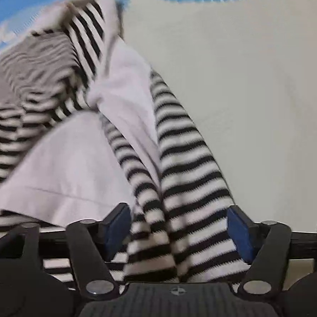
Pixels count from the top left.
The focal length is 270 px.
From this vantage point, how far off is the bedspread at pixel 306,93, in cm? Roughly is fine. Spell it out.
Twenty-three centimetres.
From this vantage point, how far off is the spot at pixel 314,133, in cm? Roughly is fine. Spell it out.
Twenty-one centimetres.
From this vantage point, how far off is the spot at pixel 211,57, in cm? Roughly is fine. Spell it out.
Twenty-eight centimetres.
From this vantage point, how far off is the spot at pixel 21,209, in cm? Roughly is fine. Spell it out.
Twenty-two centimetres.
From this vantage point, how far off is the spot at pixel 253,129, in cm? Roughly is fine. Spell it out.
Twenty-three centimetres.
